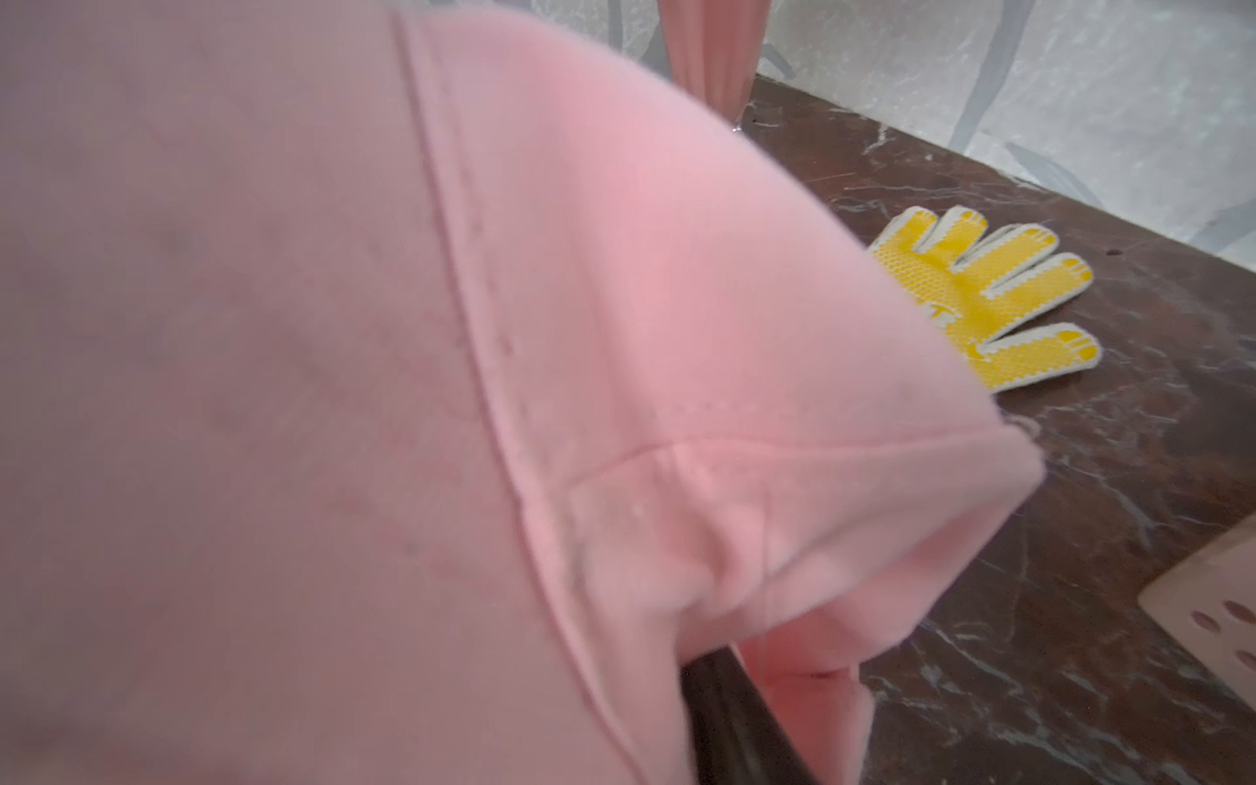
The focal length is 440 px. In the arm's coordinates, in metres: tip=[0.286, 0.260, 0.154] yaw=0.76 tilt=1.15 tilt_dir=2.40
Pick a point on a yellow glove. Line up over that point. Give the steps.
Yellow glove: at (988, 284)
Where the gripper would land: (664, 719)
Gap right in the image: about 0.247 m
Gap up in the image: about 0.235 m
Image right, in the arm's axes = (cos(yaw), sin(yaw)) = (cos(0.76), sin(0.76)) = (0.725, 0.689)
Image up, in the arm's axes = (-sin(yaw), cos(yaw)) = (-0.689, 0.725)
Move = gap right * image right + gap up * image up = 0.247 * (0.725, 0.689) + 0.235 * (-0.689, 0.725) = (0.017, 0.341) m
New position = tip + move = (0.286, 0.260) + (0.017, 0.341) = (0.303, 0.601) m
Distance to move = sqrt(0.017^2 + 0.341^2) = 0.341 m
Already lined up (within 0.02 m)? 0.341 >= 0.02, so no
